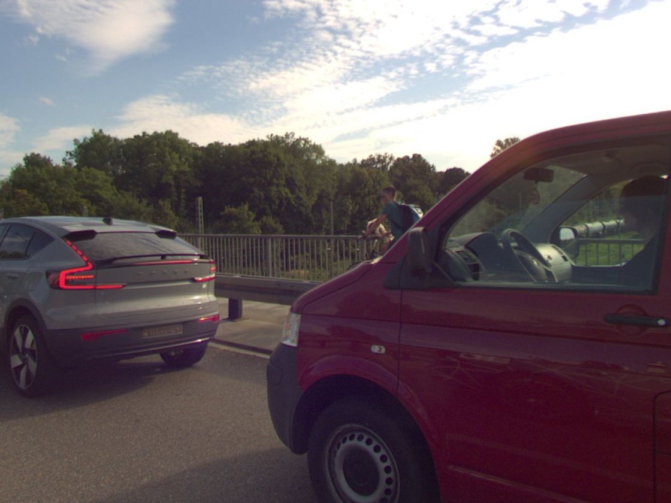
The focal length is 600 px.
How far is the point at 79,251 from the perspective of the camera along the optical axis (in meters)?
4.84

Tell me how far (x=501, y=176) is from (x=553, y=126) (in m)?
0.28

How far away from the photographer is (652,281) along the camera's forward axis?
244 cm

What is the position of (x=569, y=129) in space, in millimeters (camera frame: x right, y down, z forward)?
(906, -468, 2414)

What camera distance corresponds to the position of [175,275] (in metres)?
5.32

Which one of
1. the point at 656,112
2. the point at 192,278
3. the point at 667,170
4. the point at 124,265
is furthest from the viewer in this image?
the point at 192,278

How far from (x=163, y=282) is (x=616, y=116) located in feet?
13.0

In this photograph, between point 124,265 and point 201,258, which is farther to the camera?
point 201,258

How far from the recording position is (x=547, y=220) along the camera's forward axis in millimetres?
3888

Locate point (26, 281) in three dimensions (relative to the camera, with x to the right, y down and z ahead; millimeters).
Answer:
(-2669, 253, 4952)

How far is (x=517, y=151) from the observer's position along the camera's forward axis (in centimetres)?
256

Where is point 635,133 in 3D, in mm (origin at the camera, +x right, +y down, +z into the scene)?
(1092, -427, 2291)

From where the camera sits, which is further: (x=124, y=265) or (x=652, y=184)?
(x=124, y=265)

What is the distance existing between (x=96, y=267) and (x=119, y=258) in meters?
0.22

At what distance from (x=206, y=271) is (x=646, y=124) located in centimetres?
416

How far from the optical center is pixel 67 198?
76547 millimetres

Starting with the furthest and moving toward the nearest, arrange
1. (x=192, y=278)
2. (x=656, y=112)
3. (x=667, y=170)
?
(x=192, y=278) → (x=667, y=170) → (x=656, y=112)

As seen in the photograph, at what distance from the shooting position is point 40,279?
4917 mm

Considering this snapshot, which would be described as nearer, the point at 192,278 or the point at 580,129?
the point at 580,129

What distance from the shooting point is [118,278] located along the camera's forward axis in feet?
16.1

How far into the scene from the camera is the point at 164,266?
17.0 feet

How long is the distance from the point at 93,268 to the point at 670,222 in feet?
13.1

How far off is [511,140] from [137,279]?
138 inches
